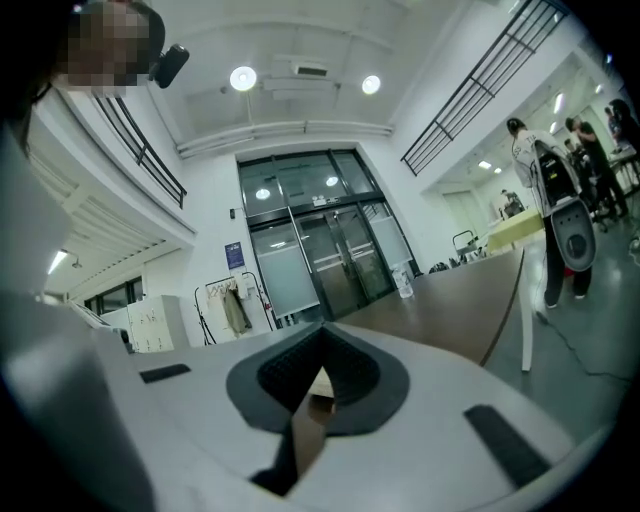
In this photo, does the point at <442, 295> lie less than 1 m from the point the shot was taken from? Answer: Yes.
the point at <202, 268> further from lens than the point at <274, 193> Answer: No.
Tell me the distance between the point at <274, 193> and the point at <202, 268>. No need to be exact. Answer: The real-world distance between the point at <274, 193> and the point at <202, 268> is approximately 2.2 m.
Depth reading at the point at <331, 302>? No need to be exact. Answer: The point at <331, 302> has a depth from the camera of 2.9 m.
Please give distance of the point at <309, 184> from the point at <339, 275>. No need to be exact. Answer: The distance of the point at <309, 184> from the point at <339, 275> is about 2.4 m.
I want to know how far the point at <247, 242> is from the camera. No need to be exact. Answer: The point at <247, 242> sits 2.6 m from the camera.
